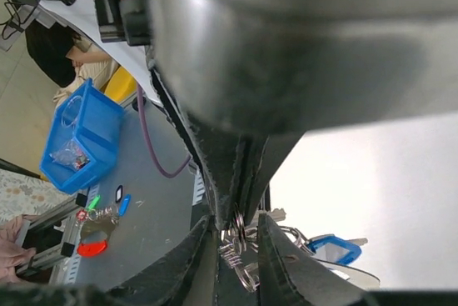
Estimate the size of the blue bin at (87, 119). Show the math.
Physical span ≈ 24.2 cm
Opposite edges: (46, 176), (118, 105)
Span in pixels = √((118 − 46)² + (176 − 105)²) = 101 px
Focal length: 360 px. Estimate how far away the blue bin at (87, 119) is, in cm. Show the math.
Distance from the camera = focal length × physical span / span in pixels = 360 × 24.2 / 101 = 86.3 cm
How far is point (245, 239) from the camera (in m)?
0.165
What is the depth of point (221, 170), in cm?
12.5
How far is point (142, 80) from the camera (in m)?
0.463
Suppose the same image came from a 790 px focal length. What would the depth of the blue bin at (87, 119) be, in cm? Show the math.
Distance from the camera = focal length × physical span / span in pixels = 790 × 24.2 / 101 = 189.3 cm
